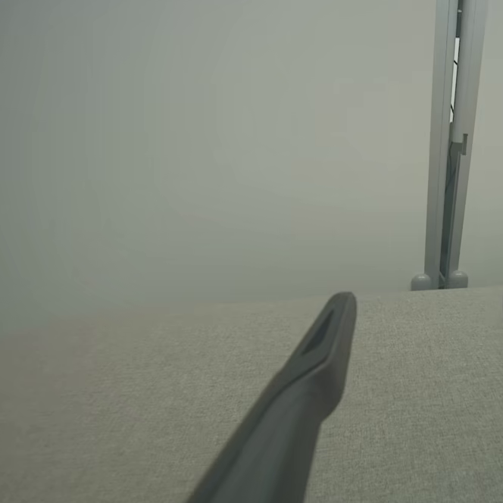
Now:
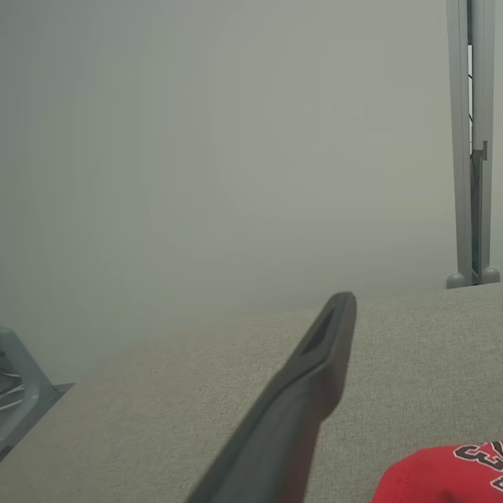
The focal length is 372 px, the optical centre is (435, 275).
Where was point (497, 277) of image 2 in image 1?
[465, 282]
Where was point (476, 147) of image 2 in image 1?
[454, 139]
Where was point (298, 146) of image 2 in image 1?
[256, 116]
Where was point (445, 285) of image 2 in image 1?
[410, 286]
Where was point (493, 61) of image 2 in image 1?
[481, 49]
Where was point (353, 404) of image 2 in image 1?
hidden
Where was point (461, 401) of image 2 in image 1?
[422, 431]
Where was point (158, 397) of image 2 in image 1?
[38, 402]
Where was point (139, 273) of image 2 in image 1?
[54, 246]
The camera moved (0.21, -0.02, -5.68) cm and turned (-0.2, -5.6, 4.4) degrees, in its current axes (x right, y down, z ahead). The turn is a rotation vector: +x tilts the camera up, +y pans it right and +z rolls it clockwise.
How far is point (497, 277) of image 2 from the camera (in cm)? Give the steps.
In image 1: (465, 282)
Lens distortion: small
Without the rotation = (465, 282) rotated by (0.2, 5.6, -4.4) degrees = (502, 277)
Shift in x = 502 - 497 = 5 px, too small to triangulate
Estimated depth ≈ 82.0 cm
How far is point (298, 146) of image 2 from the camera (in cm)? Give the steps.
In image 1: (256, 116)
Lens distortion: small
Without the rotation = (256, 116) rotated by (0.2, 5.6, -4.4) degrees = (288, 133)
Shift in y = 133 - 146 = -13 px
Pixels from centre = 133 - 275 = -142 px
Depth = (focal length * move down - pixels from centre * move ahead) / shift = (372 * (-0.02) - (-142) * (-5.68)) / (-13) = (-7.44 - 806.56) / (-13) = -814 / (-13) = 62.6 cm
